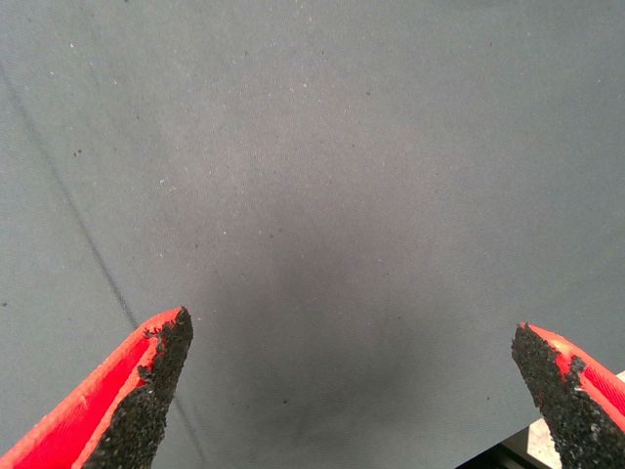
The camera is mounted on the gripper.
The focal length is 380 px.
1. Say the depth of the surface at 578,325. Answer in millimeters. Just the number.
214
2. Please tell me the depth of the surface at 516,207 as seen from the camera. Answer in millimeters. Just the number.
203
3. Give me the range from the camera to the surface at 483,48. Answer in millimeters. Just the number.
194
